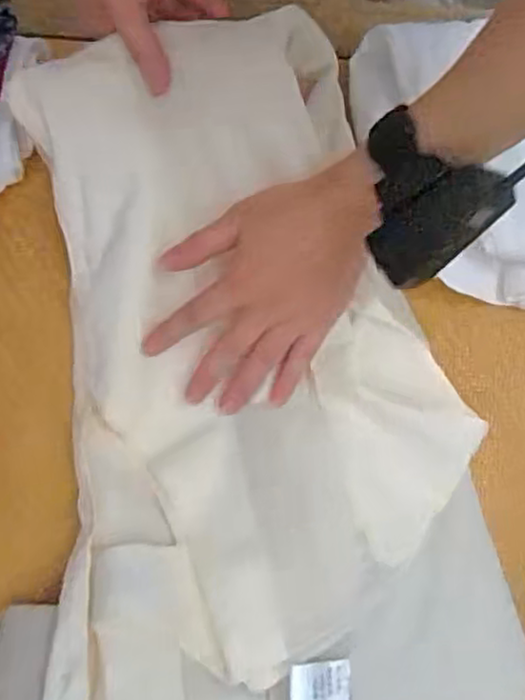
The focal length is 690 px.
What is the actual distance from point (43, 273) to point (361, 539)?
29.2 centimetres

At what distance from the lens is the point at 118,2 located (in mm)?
402

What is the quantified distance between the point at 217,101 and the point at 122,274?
128mm

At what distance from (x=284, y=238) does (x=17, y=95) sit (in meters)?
0.201

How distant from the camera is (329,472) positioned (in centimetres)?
41.2

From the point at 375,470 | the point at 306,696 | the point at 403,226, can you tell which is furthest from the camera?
the point at 375,470

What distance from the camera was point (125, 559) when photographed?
0.411 m

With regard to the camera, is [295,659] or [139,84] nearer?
[295,659]

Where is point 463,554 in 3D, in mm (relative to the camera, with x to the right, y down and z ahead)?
(123, 121, 421)

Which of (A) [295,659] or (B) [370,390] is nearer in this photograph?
(A) [295,659]

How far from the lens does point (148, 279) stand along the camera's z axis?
442 millimetres

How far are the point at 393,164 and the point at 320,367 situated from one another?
0.148 metres

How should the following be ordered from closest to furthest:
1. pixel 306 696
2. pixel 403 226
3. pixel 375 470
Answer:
pixel 403 226 → pixel 306 696 → pixel 375 470

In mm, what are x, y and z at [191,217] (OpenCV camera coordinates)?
(-44, -87, 437)

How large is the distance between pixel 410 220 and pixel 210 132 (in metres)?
0.170

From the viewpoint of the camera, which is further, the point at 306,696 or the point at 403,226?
the point at 306,696

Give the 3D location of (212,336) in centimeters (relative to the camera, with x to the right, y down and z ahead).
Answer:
(-3.0, -1.1, 43.4)

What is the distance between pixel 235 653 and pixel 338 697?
2.29 inches

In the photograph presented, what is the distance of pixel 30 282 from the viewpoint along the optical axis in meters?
0.508

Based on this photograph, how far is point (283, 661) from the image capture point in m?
0.379

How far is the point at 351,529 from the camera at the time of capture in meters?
0.401

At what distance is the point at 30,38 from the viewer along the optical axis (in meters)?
0.519

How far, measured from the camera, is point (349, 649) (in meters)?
0.387
